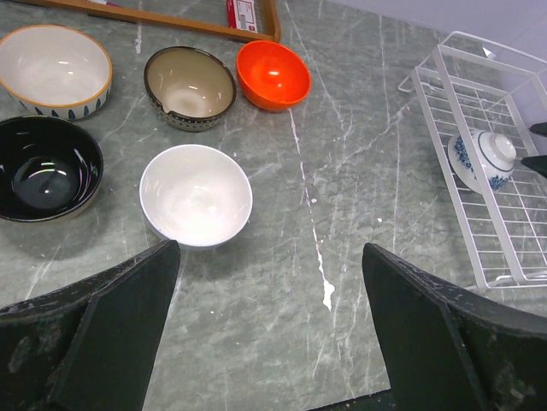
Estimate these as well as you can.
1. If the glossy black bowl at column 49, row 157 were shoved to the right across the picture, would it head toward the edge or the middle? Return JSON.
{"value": "the middle"}
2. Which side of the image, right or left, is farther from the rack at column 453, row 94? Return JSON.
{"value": "left"}
